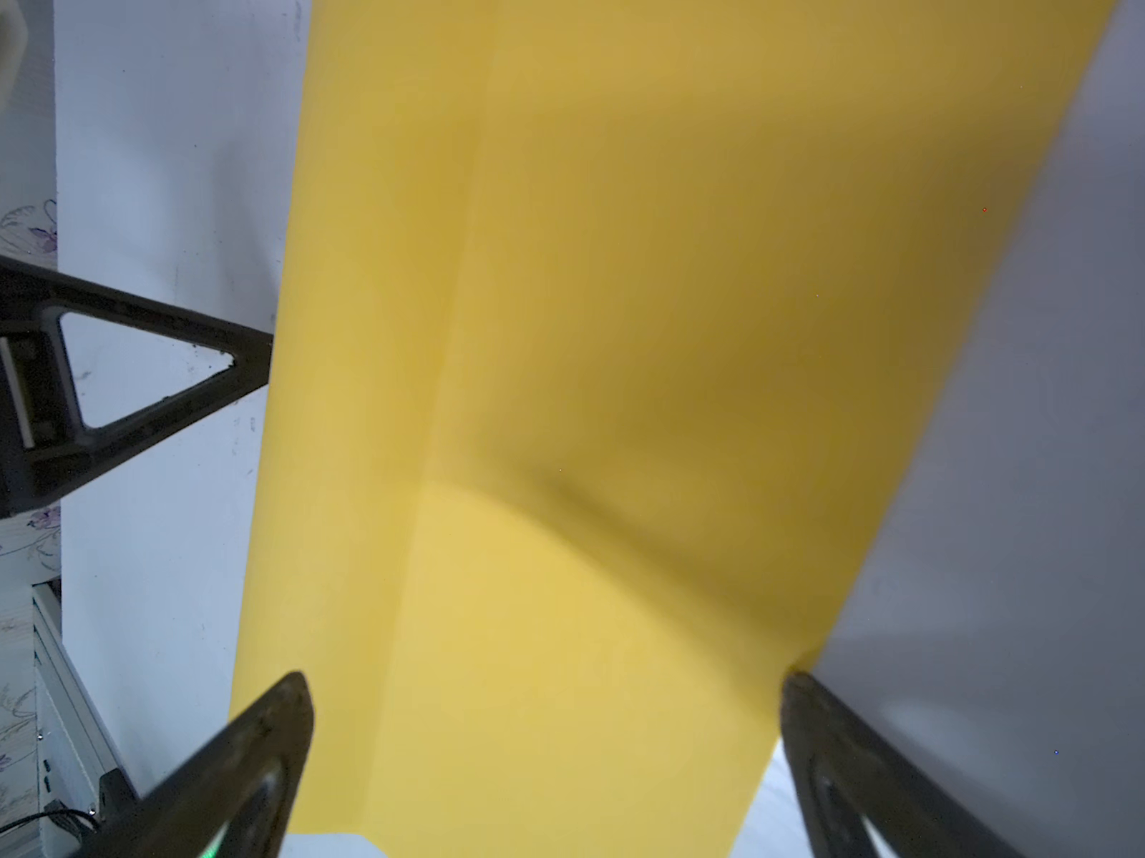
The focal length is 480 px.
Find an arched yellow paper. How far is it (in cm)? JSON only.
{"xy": [649, 227], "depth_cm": 10.2}
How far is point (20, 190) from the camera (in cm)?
36.9
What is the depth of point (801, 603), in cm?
9.5
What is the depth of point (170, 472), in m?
0.254
